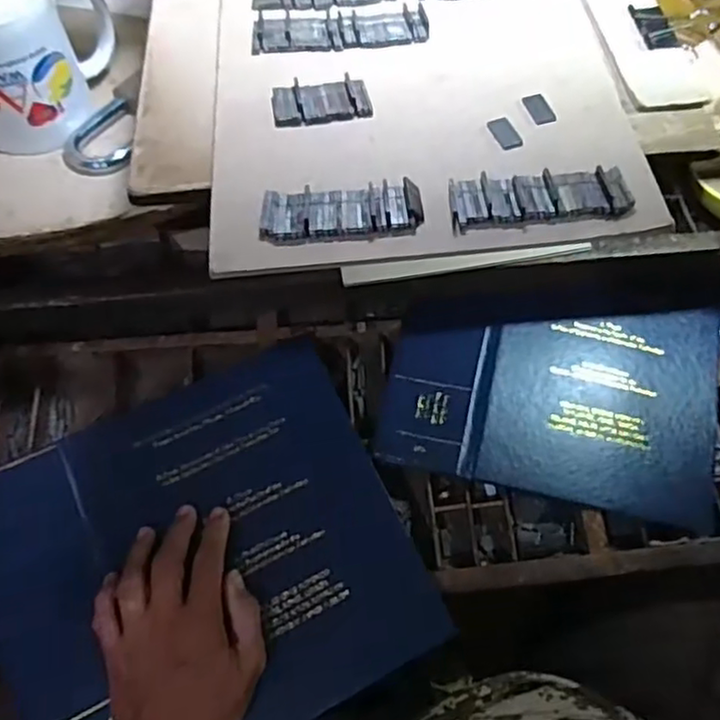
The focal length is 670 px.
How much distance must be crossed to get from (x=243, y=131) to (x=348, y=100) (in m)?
0.054

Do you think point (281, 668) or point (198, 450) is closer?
point (281, 668)

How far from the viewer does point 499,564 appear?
54.9 cm

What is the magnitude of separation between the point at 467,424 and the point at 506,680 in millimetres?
202

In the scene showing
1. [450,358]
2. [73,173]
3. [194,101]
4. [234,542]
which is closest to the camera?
[194,101]

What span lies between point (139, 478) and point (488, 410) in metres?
0.294

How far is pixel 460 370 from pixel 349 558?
0.187m

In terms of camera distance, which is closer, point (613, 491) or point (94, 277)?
point (613, 491)

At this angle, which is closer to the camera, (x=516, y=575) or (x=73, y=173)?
(x=73, y=173)

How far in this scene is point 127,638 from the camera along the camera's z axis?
49.3 centimetres

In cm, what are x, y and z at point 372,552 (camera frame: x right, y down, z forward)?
(1.4, 15.2, 54.0)

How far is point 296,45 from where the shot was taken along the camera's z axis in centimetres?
36.4

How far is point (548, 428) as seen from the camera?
1.887 ft

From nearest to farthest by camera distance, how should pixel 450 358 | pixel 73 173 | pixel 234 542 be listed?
pixel 73 173, pixel 234 542, pixel 450 358

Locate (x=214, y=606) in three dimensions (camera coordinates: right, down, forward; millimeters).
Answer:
(-101, 177, 507)

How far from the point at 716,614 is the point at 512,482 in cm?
20.4

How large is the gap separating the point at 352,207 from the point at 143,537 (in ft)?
1.160

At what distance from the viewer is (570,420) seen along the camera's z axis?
1.890 ft

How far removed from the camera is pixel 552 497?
56.4 centimetres

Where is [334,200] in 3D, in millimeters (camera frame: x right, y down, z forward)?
(-9, -72, 301)

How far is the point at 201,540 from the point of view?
53.7 centimetres

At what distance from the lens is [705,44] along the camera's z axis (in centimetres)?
53.8

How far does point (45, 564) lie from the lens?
54.8 centimetres
